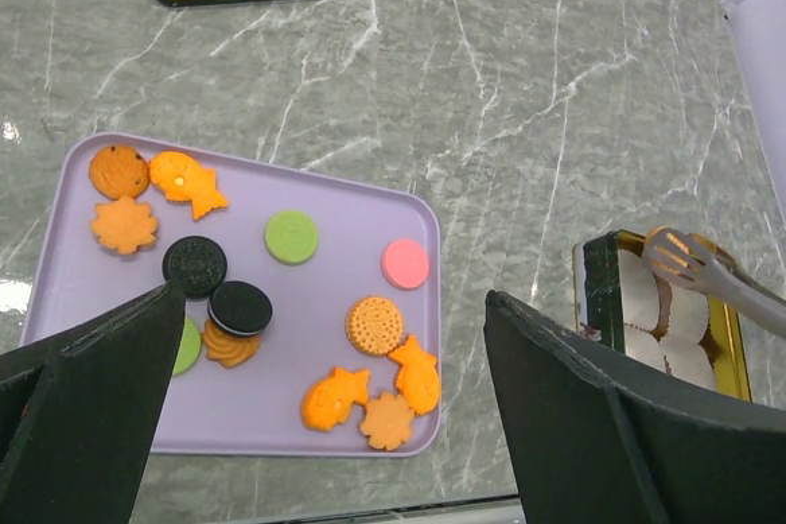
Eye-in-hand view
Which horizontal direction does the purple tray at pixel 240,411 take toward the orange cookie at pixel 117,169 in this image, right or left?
Left
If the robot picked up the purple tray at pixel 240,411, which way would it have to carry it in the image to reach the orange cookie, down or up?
Up
